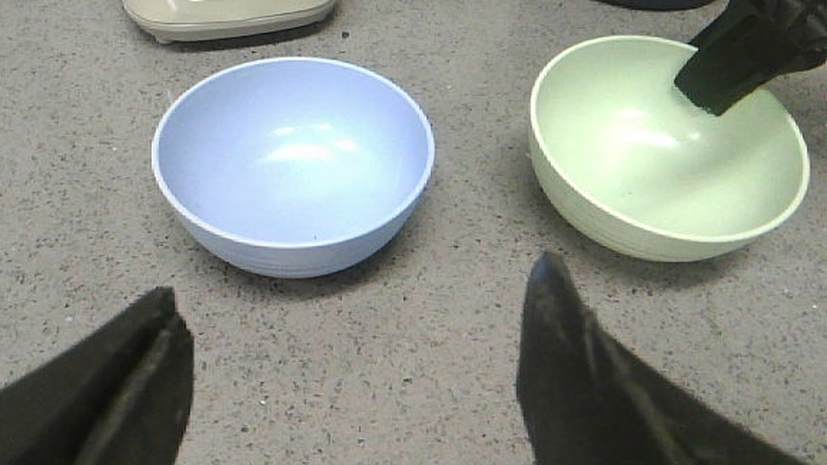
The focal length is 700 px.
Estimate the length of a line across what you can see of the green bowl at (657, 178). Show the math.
Actual size: about 13.0 cm
Opposite edges: (537, 81), (780, 223)
Apparent size = sqrt((780 - 537)^2 + (223 - 81)^2) = 281 px
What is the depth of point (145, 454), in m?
0.094
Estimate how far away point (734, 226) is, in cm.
35.0
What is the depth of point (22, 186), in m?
0.383
